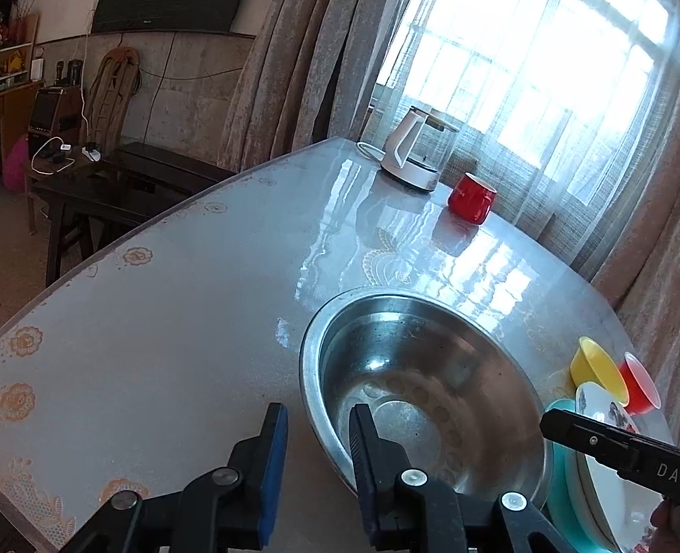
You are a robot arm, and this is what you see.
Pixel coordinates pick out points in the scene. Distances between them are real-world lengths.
(1) I'd like to know the distance between point 138,202 and point 82,404.
Solution: 39.5 inches
(2) Next: point 541,431 or point 138,202, which is closer to the camera?
Solution: point 541,431
(3) How far is point 579,379 from me, looking through this camera?
Solution: 12.9 inches
(4) What is the depth value of point 333,520?
Solution: 5.5 inches
